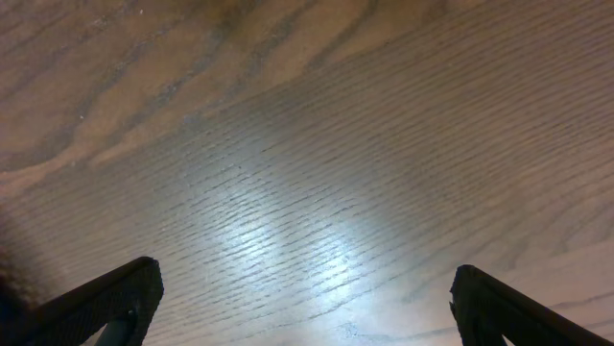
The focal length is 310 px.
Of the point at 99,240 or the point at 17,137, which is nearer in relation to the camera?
the point at 17,137

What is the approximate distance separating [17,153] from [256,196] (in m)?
0.145

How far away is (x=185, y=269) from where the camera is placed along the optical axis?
0.715 feet

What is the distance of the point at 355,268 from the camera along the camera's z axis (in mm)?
219

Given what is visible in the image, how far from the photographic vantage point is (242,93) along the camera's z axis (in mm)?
175

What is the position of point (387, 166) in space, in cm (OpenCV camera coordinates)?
(5.1, -0.3, 19.2)

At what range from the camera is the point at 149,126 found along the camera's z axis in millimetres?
181

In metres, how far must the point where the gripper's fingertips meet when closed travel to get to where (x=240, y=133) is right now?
0.111

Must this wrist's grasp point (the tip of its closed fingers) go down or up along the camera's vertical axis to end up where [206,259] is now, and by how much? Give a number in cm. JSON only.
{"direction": "down", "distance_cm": 2.5}

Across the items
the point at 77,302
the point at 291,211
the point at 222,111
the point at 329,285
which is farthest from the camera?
the point at 329,285

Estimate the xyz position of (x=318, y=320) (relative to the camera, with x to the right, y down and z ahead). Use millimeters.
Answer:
(11, 113, 236)

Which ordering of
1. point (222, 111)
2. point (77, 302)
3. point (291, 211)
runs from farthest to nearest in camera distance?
1. point (291, 211)
2. point (222, 111)
3. point (77, 302)

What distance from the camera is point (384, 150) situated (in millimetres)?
188

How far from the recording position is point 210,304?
0.230 m

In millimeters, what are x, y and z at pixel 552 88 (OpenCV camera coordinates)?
(141, -47, 175)

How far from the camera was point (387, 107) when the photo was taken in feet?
0.585

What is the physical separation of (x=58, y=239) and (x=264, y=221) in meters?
0.141

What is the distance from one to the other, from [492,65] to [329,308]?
0.629ft

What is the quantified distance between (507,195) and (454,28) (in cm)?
11.1

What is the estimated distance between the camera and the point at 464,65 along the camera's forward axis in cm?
17.0

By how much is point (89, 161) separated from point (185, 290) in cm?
10.9

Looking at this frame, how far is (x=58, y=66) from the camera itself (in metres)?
0.168

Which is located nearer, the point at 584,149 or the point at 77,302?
the point at 77,302

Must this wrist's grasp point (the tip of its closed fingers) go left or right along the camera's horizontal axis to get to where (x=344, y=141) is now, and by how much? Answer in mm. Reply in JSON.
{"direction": "right", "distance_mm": 24}

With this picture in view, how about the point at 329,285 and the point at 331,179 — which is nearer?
the point at 331,179

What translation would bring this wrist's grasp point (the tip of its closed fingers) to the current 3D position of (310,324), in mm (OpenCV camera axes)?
(5, 82, 143)

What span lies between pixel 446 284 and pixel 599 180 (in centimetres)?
11.7
